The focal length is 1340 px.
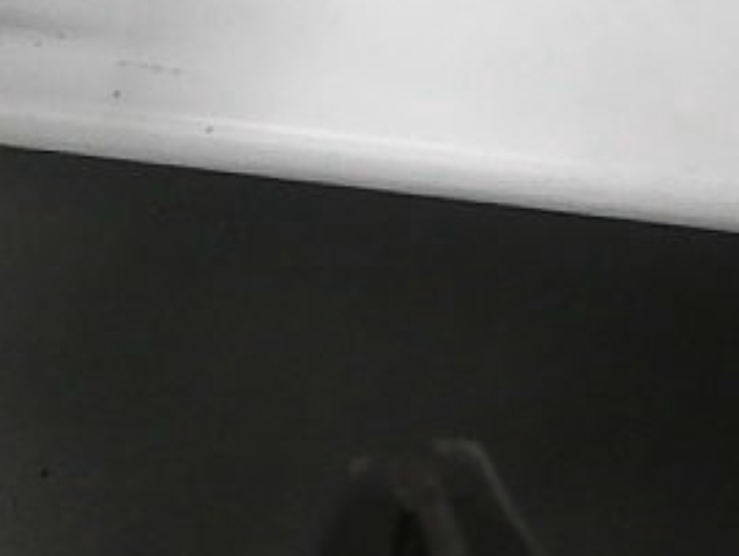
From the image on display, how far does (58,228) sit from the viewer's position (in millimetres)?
1236

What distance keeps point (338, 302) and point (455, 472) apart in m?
1.090

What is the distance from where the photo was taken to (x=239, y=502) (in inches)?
44.92

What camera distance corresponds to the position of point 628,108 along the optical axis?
412 millimetres

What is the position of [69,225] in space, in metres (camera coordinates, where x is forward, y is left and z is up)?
(1.237, 0.273, 0.048)

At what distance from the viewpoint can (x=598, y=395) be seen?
115.4 centimetres

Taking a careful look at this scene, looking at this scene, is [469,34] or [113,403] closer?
[469,34]

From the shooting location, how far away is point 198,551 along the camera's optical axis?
1.127 m

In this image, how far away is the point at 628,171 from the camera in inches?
15.96

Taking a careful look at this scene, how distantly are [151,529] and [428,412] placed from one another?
24.9 centimetres

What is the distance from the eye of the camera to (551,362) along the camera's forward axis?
1.166m

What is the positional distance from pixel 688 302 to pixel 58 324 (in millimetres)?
555

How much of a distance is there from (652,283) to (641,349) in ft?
0.199

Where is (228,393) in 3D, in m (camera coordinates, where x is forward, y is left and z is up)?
(1.175, 0.121, -0.099)

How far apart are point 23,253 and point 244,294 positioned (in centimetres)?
20.7

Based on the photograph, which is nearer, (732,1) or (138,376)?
(732,1)

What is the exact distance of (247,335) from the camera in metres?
1.192

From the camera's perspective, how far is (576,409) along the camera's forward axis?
3.776 feet

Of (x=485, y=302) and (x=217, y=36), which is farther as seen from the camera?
(x=485, y=302)

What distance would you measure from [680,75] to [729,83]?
1.5 cm

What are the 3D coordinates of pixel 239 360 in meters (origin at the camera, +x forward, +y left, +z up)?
(1.185, 0.113, -0.071)
